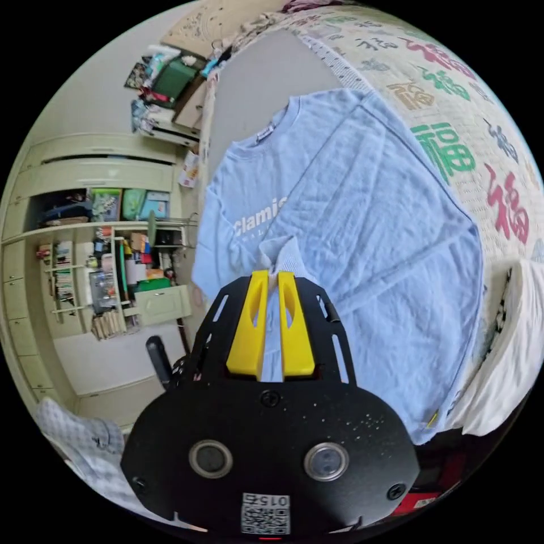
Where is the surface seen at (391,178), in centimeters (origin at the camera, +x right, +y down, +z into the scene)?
(18.7, -15.8, 17.8)

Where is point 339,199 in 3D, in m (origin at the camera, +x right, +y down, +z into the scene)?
(0.114, -0.136, 0.238)

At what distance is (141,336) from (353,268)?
3.244m

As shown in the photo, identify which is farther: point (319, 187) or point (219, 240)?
point (219, 240)

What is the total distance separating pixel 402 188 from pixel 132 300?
286.6 centimetres

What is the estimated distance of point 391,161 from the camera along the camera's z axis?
0.558ft

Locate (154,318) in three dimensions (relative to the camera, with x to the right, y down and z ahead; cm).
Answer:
(-173.5, 57.5, 192.7)

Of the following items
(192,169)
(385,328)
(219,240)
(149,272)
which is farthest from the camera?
(149,272)

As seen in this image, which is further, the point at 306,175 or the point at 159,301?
the point at 159,301

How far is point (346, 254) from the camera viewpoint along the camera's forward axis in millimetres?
246

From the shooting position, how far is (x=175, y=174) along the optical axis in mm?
1942

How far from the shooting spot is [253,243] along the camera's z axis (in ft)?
1.250

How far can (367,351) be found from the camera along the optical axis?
9.42 inches

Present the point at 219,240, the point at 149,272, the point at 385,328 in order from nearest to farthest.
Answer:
1. the point at 385,328
2. the point at 219,240
3. the point at 149,272

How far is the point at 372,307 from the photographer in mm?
230

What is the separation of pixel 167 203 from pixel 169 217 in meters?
0.319

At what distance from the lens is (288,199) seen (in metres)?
0.300

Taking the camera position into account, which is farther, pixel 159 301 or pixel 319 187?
pixel 159 301

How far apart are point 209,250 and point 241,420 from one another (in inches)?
19.57

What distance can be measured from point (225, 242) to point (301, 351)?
0.422 m

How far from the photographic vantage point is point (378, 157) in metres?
0.180

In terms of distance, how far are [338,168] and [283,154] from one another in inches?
5.35

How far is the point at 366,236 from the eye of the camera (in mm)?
221
